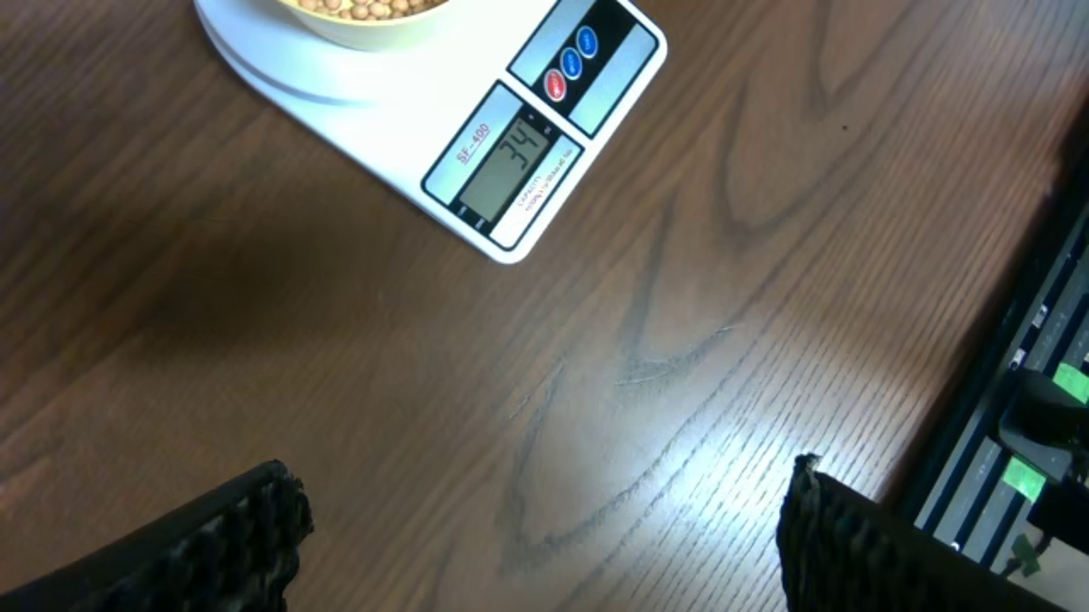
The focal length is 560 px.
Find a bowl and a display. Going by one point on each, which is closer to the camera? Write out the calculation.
Bowl: pixel (399, 33), depth ≈ 22.1 cm
Display: pixel (519, 147), depth ≈ 27.7 cm
Compare the depths: 22.1 < 27.7
Closer: bowl
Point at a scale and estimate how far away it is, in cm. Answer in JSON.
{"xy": [478, 116], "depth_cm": 27.1}
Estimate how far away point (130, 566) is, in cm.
6.3
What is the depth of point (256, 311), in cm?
27.3
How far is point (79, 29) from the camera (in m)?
0.269
